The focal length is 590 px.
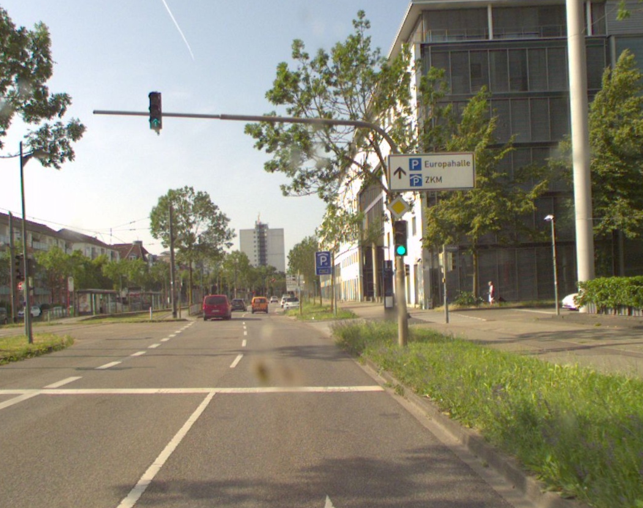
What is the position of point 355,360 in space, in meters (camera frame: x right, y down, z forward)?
(0.78, 2.54, 14.23)

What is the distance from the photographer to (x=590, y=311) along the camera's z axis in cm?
2348

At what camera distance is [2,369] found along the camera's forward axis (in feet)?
43.5

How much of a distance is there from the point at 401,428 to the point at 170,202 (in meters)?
48.6

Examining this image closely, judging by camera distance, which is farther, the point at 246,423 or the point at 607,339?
the point at 607,339

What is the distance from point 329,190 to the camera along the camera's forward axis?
16.2 metres

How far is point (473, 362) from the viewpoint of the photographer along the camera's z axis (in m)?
9.58

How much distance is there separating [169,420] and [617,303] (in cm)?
1859

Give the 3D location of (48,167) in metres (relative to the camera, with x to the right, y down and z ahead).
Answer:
(-7.79, -2.41, 16.48)

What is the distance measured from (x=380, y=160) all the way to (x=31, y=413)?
9.30m

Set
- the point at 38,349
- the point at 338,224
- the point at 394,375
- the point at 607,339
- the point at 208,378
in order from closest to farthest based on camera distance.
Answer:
the point at 394,375 → the point at 208,378 → the point at 607,339 → the point at 38,349 → the point at 338,224

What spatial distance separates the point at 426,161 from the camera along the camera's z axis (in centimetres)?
1400

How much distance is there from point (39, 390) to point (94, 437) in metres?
4.08

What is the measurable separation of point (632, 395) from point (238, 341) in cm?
1574

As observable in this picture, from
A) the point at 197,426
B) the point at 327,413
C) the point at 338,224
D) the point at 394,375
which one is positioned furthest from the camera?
the point at 338,224

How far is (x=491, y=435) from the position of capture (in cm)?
560

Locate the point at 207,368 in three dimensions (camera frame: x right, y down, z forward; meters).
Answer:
(-2.58, 2.51, 12.88)

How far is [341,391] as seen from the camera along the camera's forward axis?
9603 millimetres

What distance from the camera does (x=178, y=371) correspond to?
12.4 metres

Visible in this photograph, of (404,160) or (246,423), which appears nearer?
(246,423)

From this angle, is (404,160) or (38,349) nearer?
(404,160)

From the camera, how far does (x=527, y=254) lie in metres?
42.6

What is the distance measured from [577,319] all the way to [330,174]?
1114cm
